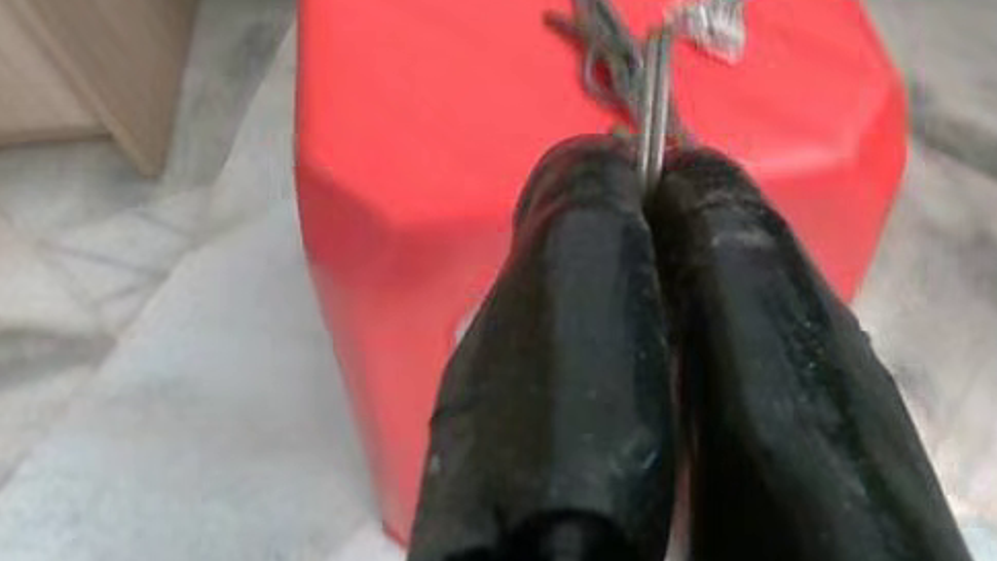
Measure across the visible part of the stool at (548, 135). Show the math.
Physical size ≈ 25.2 cm
Opposite edges: (301, 208), (875, 41)
Size in pixels = √((875 − 301)² + (208 − 41)²) = 598 px
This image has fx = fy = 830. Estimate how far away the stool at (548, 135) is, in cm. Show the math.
Depth = focal length × physical size / size in pixels = 830 × 25.2 / 598 = 35.0 cm
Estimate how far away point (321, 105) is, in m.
0.331
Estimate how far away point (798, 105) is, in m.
0.340
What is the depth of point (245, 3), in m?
0.994
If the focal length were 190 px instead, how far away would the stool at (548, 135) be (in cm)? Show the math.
Depth = focal length × physical size / size in pixels = 190 × 25.2 / 598 = 8.0 cm
